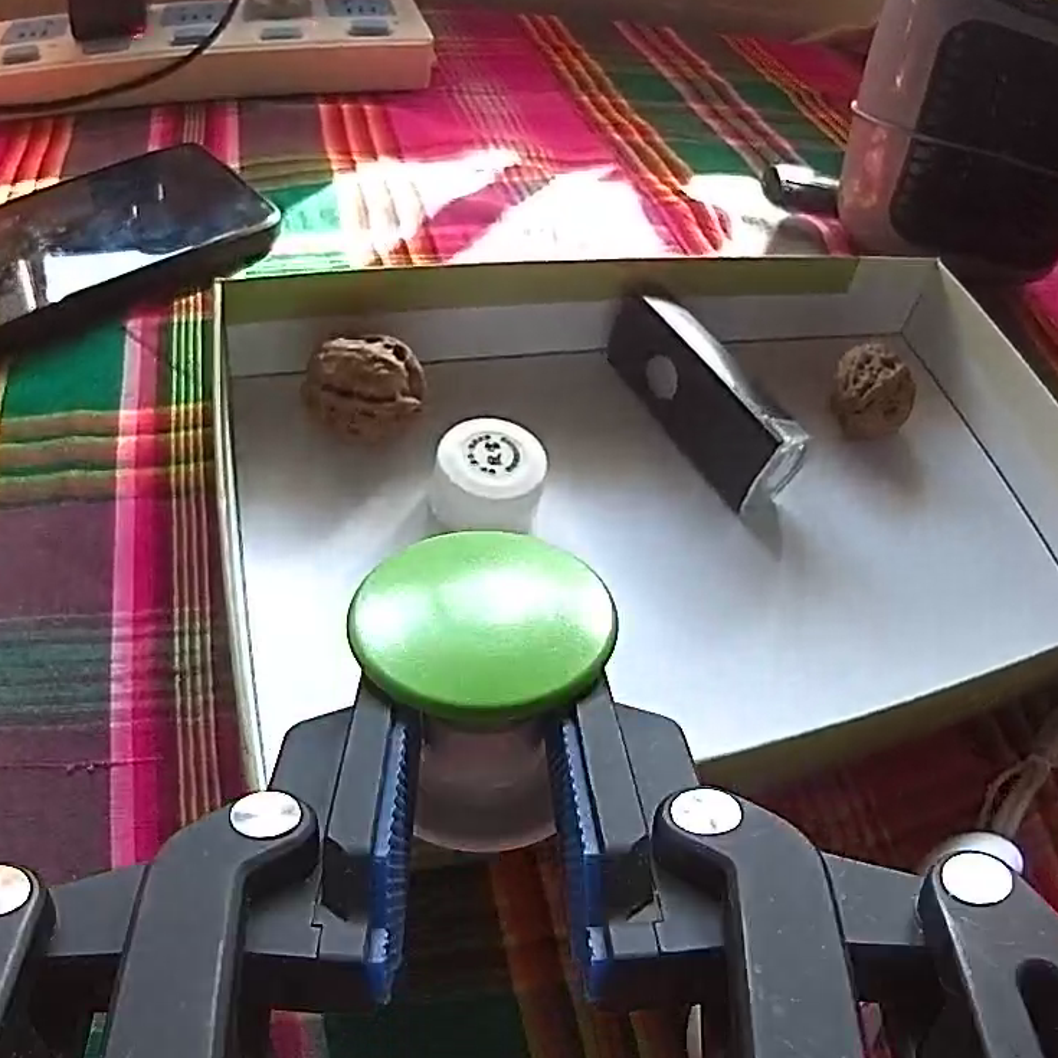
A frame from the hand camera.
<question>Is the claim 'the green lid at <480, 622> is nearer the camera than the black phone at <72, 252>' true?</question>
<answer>Yes</answer>
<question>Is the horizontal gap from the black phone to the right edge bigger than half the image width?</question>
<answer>Yes</answer>
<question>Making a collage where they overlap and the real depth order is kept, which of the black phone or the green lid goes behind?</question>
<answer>The black phone</answer>
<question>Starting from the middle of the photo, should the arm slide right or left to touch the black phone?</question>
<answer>Left</answer>
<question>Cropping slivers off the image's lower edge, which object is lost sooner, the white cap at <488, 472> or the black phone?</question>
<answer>The white cap</answer>
